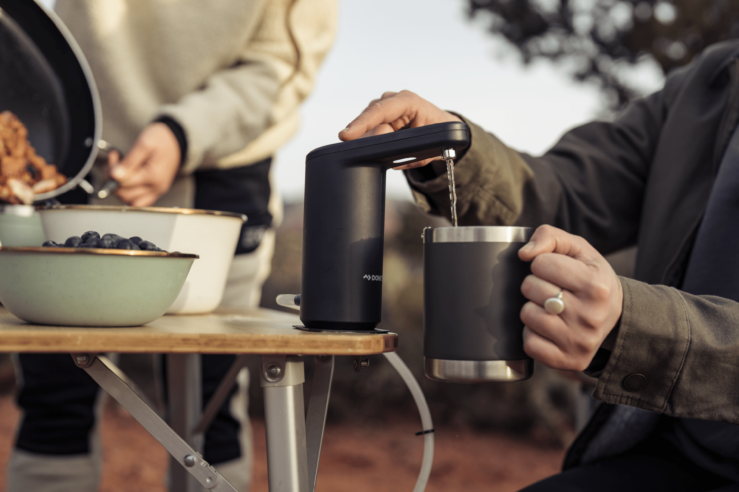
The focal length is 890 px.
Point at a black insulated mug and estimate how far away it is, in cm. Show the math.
Position in the image: (474, 304)
Edge pixels: (472, 227), (477, 381)
Size in pixels = √((477 − 472)² + (381 − 227)²) = 154 px
Real size ≈ 12.4 cm
Depth = focal length × real size / size in pixels = 890 × 12.4 / 154 = 71.7 cm
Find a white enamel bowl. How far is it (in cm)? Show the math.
Position in the image: (165, 236)
Edge pixels: (40, 208), (230, 262)
Size in pixels = √((230 − 40)² + (262 − 208)²) = 198 px
Real size ≈ 20.1 cm
Depth = focal length × real size / size in pixels = 890 × 20.1 / 198 = 90.3 cm
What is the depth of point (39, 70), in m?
1.140
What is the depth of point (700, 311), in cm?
76.0
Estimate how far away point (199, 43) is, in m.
1.325
